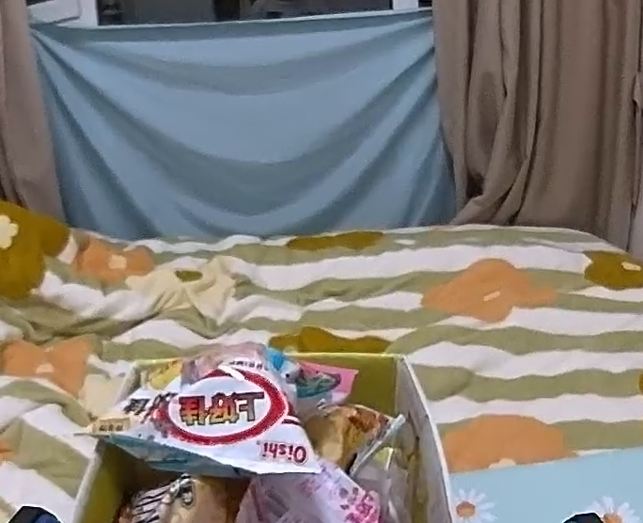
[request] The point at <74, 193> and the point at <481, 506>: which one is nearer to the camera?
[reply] point at <481, 506>
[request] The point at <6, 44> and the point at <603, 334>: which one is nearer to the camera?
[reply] point at <603, 334>
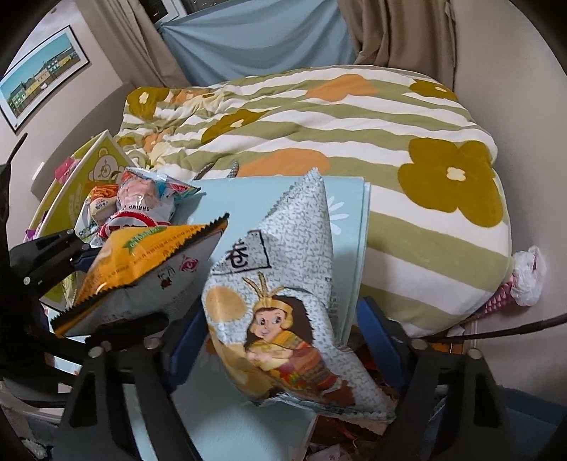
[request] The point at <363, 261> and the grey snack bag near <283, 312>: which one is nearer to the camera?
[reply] grey snack bag near <283, 312>
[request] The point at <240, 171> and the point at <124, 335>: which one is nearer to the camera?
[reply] point at <124, 335>
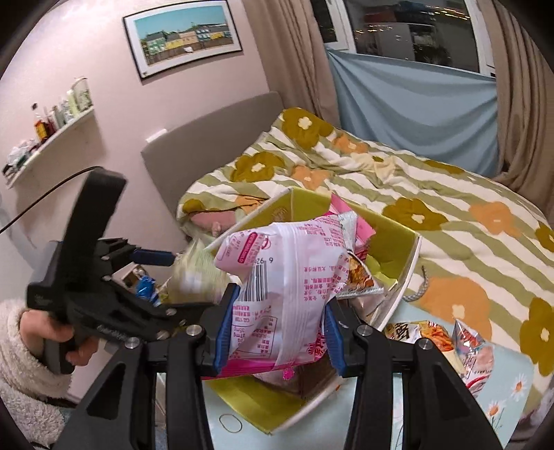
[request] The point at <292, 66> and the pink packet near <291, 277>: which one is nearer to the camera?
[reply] pink packet near <291, 277>
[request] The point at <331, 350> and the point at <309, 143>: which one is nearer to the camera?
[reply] point at <331, 350>
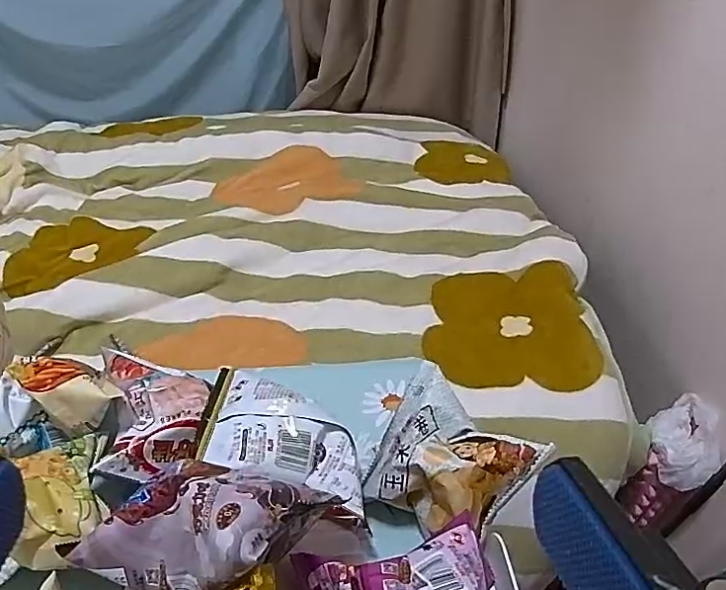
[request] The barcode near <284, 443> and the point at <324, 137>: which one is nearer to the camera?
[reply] barcode near <284, 443>
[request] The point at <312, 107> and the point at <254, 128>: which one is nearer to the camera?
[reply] point at <254, 128>
